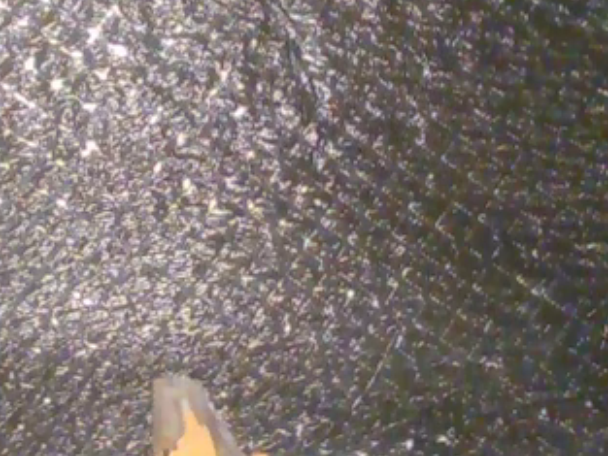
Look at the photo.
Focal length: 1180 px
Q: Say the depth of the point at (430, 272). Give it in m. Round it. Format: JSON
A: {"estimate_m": 0.33}
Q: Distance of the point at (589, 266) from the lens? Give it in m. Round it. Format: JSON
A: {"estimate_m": 0.34}
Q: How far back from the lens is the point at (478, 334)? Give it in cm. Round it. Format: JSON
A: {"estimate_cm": 33}
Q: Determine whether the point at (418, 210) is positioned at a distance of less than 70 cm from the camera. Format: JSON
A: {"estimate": true}
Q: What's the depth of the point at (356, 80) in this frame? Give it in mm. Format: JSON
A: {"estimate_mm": 344}
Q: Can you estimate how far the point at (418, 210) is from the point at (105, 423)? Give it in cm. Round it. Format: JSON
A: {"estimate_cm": 11}
